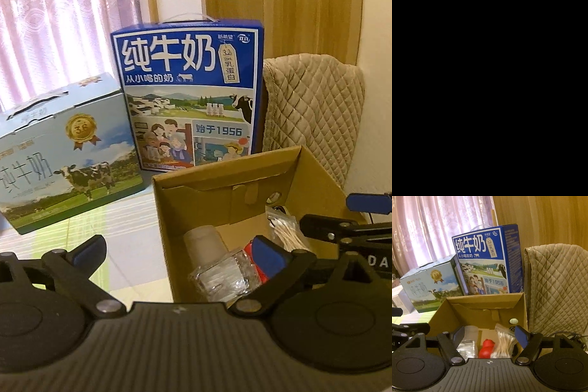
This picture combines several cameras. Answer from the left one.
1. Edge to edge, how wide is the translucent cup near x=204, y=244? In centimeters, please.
5.5
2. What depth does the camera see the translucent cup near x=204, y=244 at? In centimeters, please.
32.2
